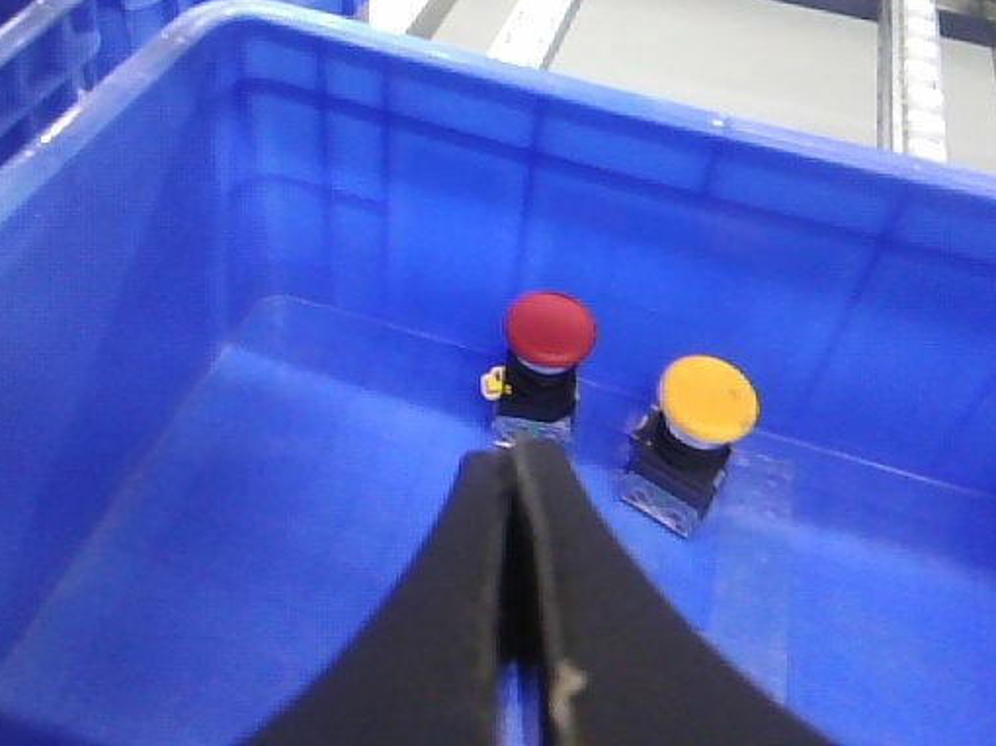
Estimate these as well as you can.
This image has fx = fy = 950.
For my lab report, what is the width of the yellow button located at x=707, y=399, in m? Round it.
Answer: Probably around 0.04 meters.
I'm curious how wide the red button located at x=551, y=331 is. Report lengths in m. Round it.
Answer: I'd put it at 0.04 meters.
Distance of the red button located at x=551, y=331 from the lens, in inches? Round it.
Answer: Around 15 inches.
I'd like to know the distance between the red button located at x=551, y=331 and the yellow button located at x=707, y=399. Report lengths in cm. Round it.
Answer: That's roughly 7 centimeters.
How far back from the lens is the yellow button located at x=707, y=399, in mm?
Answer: Looks like 361 millimeters.
